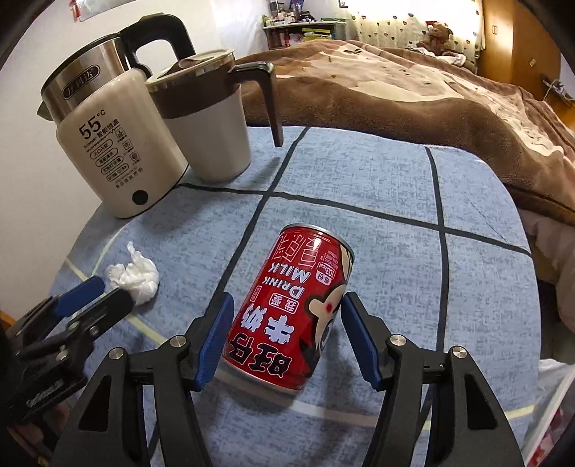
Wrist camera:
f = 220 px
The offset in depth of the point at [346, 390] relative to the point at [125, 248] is -93 millimeters.
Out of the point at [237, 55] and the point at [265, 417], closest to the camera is the point at [265, 417].
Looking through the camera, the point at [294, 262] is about 111 millimeters away.
